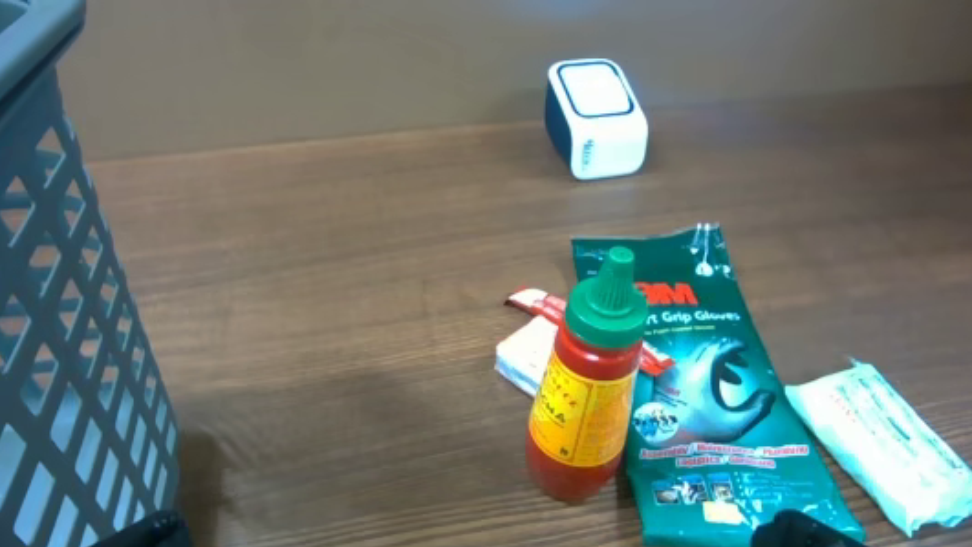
In this wrist photo, which way must the packet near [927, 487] be shifted sideways to sit at the horizontal centre?
left
Across the image, toward the green lid, which way does the packet need to go? Left or right?
left
Could you check whether the sauce bottle is right or left of the gripper in this image?
right
Which way does the sauce bottle have to go in the picture to reach the green lid? Up or down?
up
If the robot picked up the packet and carried it over to the green lid, would it move up or down in the image?
up
